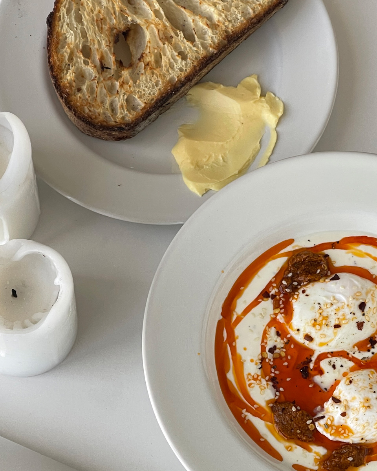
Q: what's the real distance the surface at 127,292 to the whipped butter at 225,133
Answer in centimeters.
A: About 12.5 centimeters.
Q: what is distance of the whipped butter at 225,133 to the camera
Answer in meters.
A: About 0.584 meters.
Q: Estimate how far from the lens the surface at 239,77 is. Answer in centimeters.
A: About 61.3 centimeters.
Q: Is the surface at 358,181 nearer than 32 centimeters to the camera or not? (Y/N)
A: N.
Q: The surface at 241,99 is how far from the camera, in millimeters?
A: About 592 millimeters.
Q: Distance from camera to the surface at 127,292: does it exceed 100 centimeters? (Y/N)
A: N.
